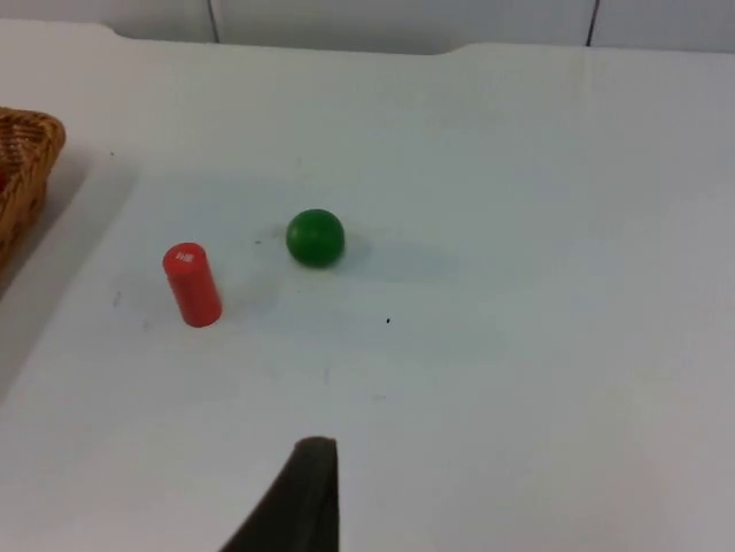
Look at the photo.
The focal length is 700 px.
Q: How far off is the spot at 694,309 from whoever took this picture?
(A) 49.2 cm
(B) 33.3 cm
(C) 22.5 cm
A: A
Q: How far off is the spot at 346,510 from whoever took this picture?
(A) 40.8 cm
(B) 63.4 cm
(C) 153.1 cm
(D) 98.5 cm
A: A
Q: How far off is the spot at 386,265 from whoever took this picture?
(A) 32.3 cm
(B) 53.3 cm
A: B
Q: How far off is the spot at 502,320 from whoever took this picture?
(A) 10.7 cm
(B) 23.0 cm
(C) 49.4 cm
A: C
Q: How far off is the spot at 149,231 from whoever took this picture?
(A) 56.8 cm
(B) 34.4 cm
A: A
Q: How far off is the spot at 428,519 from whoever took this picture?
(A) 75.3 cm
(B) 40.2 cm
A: B
